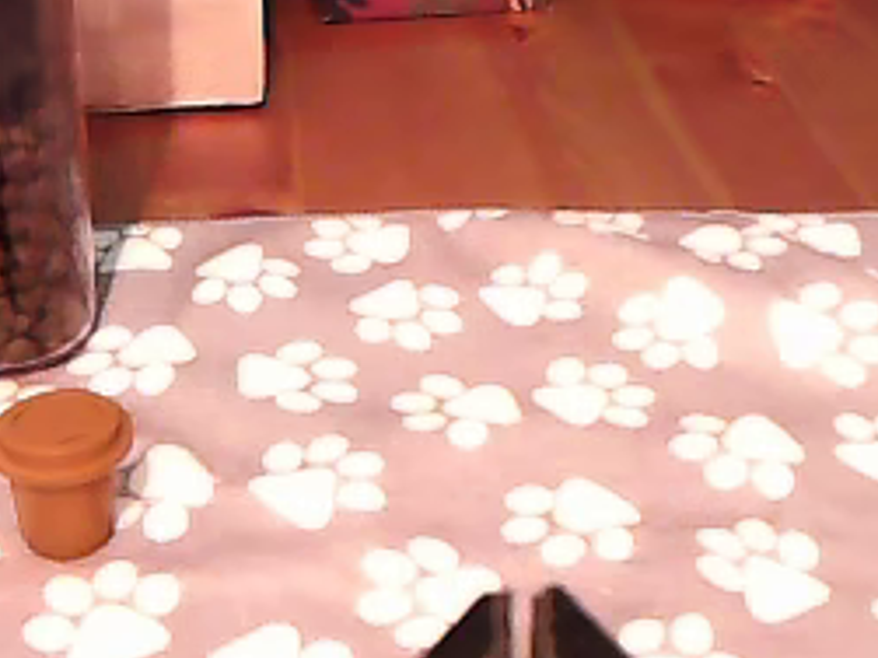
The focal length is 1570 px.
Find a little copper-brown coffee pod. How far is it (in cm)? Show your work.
Location: (61, 442)
Edges: (42, 396), (103, 541)
Apparent size = sqrt((103 - 42)**2 + (541 - 396)**2) = 157 px
True size ~ 3.5 cm
Distance from the camera = focal length * true size / apparent size = 1570 * 3.5 / 157 = 35.0 cm
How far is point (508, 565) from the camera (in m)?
0.357
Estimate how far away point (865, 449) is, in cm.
39.9
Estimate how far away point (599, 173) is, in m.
0.526
